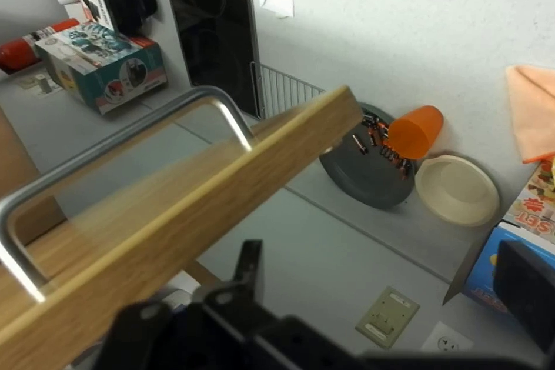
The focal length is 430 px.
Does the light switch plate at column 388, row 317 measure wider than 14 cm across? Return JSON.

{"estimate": false}

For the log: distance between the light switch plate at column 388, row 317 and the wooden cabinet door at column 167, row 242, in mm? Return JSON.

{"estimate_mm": 731}

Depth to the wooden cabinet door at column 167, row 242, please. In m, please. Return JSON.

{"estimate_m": 0.151}

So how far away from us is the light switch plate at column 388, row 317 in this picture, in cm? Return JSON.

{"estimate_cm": 81.5}

